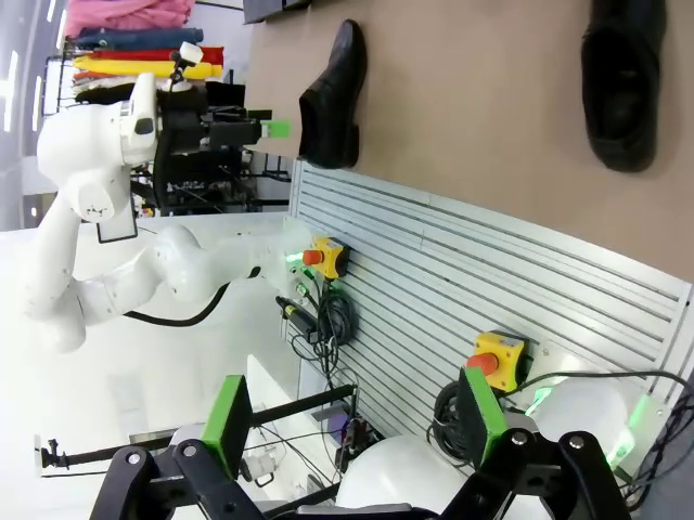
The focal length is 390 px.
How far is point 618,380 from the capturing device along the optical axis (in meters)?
0.450

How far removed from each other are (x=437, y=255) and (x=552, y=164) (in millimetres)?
349

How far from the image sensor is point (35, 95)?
8.847ft

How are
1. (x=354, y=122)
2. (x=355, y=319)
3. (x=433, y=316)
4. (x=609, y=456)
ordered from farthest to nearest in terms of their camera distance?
(x=355, y=319), (x=433, y=316), (x=354, y=122), (x=609, y=456)

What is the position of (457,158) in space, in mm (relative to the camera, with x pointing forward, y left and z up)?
(504, -150, 148)

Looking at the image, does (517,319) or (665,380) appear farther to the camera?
(517,319)

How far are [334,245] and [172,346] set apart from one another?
1.202 meters

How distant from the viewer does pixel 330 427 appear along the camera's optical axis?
3.072 feet

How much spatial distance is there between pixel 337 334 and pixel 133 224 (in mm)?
673

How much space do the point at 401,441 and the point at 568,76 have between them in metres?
0.431

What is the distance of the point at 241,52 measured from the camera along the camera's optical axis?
10.369 feet

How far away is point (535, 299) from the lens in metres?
0.568

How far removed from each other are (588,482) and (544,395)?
53.8 centimetres

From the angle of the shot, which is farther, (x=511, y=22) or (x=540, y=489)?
(x=511, y=22)

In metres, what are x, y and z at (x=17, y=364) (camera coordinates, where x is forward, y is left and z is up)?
(1.172, 1.343, -0.394)

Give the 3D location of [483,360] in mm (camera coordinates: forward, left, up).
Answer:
(560, -207, -139)

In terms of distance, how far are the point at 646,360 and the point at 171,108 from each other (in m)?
0.710

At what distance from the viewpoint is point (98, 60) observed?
1.452 meters

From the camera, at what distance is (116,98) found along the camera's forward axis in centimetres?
157.3

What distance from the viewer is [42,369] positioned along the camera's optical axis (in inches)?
50.26

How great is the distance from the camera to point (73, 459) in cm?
43.7

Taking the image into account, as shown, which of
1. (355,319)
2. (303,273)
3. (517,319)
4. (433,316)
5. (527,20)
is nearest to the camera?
(527,20)

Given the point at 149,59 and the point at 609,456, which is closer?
the point at 609,456
